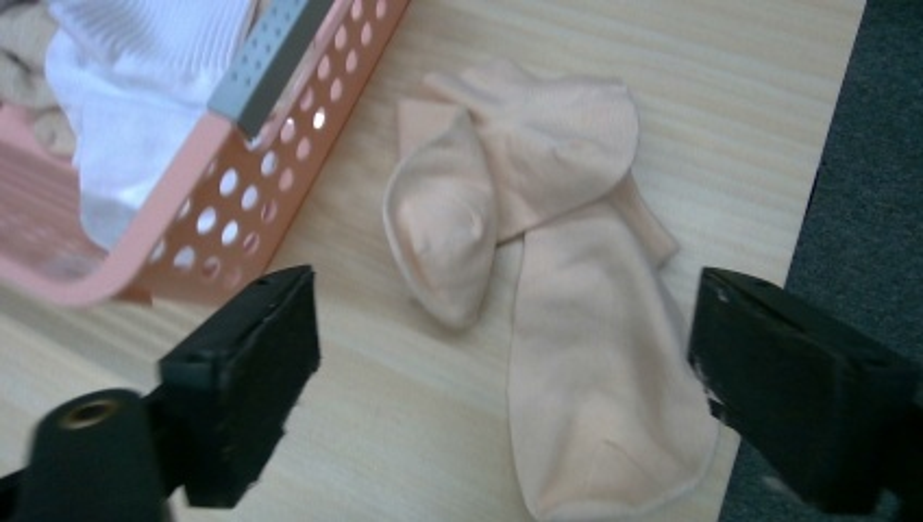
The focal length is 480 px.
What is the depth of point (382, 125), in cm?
22.2
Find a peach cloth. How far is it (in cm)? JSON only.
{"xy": [612, 427], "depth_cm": 18.1}
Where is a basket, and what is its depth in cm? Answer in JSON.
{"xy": [201, 242], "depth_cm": 15.9}
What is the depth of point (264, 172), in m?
0.178
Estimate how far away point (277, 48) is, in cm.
13.8
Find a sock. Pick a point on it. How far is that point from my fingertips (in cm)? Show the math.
Where the fingertips would meet: at (498, 288), depth ≈ 11.2 cm
Sock: at (440, 205), depth ≈ 20.6 cm
Forward = object depth - fingertip depth = 20.6 - 11.2 = 9.4 cm
Right of the fingertips ≈ -1.7 cm
Down from the fingertips ≈ -3.0 cm
Straight-line distance = sqrt(forward^2 + right^2 + down^2) = sqrt(9.4^2 + (-1.7)^2 + (-3.0)^2) = 10.0 cm
